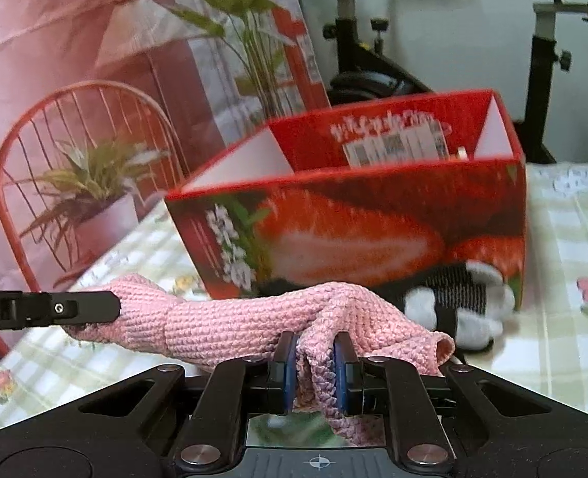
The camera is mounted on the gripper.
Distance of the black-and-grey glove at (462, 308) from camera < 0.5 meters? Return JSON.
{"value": true}
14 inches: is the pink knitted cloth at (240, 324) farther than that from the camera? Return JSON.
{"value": false}
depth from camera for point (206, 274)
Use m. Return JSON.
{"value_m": 0.387}
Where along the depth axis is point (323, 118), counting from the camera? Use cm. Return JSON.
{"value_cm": 47.9}
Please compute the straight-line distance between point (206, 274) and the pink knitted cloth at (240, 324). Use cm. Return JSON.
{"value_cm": 24.2}
